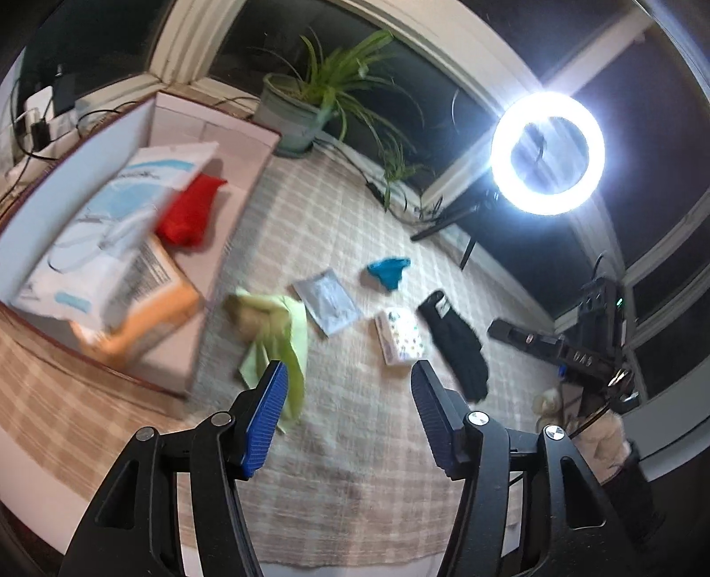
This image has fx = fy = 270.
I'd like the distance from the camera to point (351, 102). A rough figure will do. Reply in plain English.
The distance between the lens and point (351, 102) is 42 cm.
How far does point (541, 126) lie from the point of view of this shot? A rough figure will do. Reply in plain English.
Point (541, 126) sits 39 cm from the camera.
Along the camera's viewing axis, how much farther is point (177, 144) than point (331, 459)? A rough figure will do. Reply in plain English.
Along the viewing axis, point (177, 144) lies beyond point (331, 459) by 4 cm.
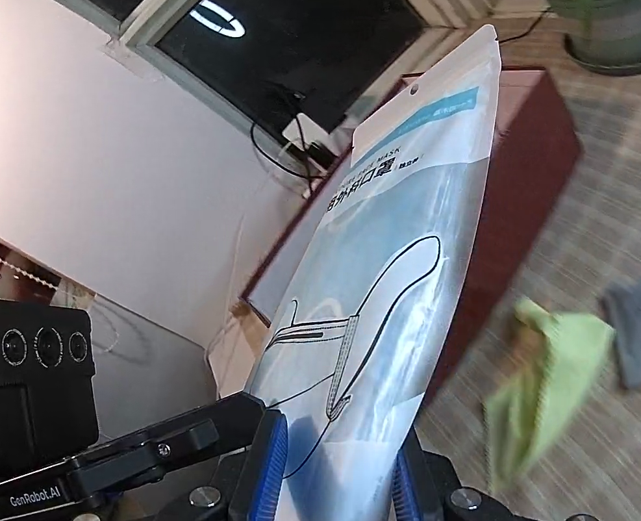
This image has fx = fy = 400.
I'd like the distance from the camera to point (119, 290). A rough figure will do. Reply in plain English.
The distance between the lens and point (119, 290) is 53 cm.
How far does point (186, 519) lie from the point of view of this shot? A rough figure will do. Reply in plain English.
Point (186, 519) sits 6 cm from the camera.
